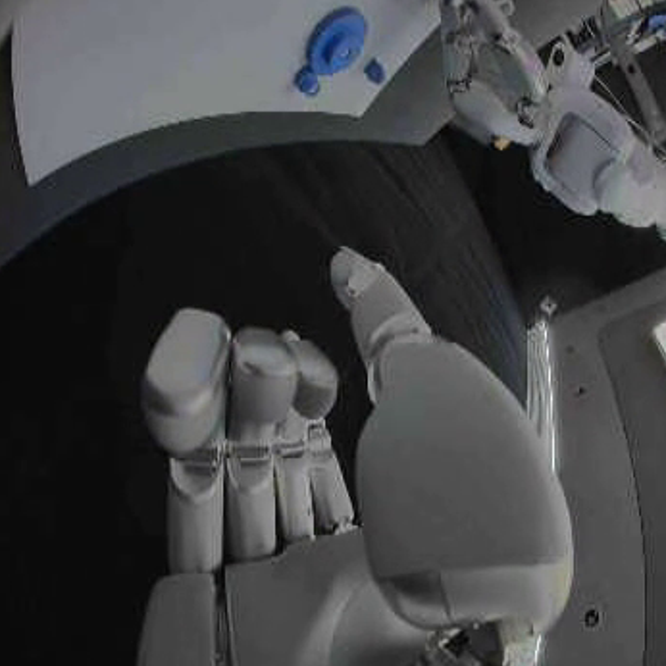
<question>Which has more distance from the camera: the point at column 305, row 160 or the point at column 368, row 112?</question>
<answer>The point at column 305, row 160.</answer>
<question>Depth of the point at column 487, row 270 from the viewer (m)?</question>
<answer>Approx. 1.92 metres.</answer>
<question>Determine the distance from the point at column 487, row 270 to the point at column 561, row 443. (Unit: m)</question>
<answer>Approx. 1.29 metres.</answer>
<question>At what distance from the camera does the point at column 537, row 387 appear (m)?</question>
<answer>Approx. 1.90 metres.</answer>
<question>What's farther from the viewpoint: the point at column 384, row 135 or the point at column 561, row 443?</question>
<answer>The point at column 561, row 443.</answer>
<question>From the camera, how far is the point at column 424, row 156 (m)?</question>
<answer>Approx. 1.68 metres.</answer>
